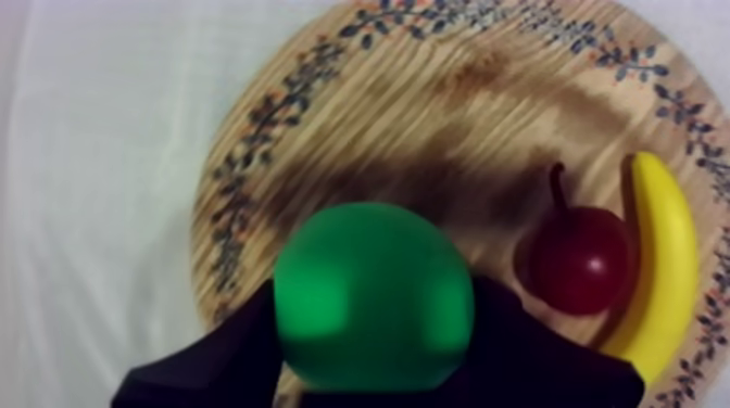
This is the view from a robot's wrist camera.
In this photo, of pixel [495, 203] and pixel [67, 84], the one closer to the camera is pixel [495, 203].
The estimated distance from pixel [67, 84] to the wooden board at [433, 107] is 0.27 metres.
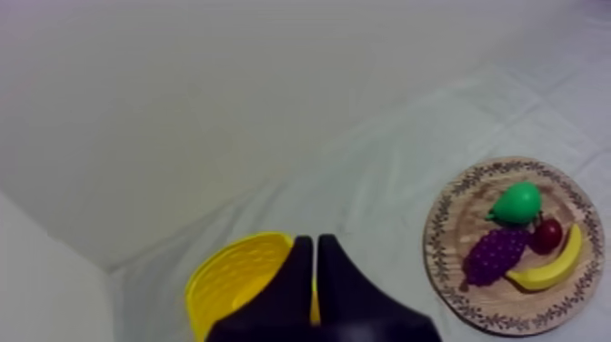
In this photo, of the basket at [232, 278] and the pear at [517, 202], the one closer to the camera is the pear.
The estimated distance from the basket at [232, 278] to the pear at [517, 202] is 0.49 metres.
